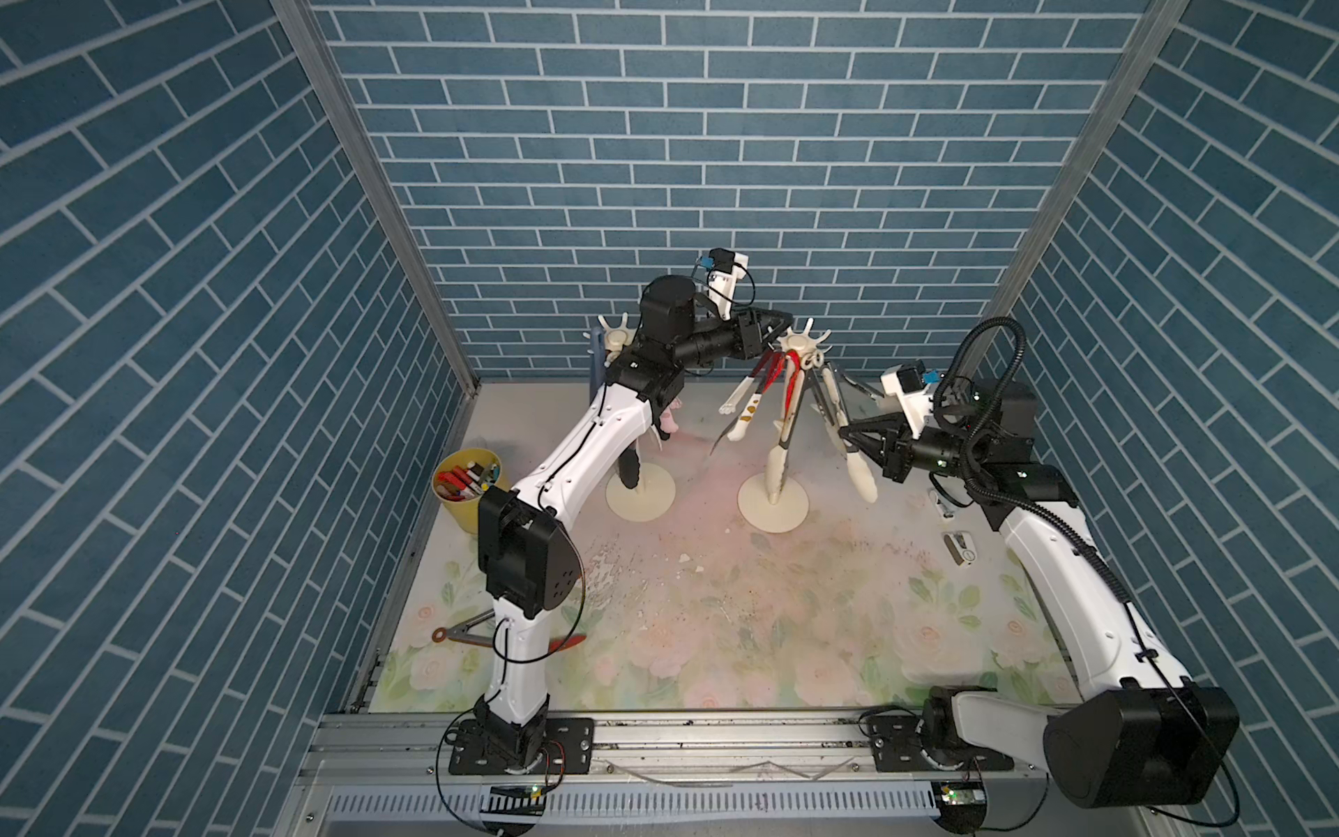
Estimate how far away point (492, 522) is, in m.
0.512
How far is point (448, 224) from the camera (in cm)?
96.9
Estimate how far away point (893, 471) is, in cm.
65.7
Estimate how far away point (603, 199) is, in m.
0.931
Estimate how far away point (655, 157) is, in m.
0.872
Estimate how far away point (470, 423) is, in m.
1.149
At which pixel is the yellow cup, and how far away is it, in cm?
(461, 457), 91.0 cm
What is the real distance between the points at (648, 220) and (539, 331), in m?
0.377
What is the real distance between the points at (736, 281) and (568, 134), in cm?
42.3
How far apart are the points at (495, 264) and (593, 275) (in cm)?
19.1
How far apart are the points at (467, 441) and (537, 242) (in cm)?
45.0
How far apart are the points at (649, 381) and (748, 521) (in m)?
0.469
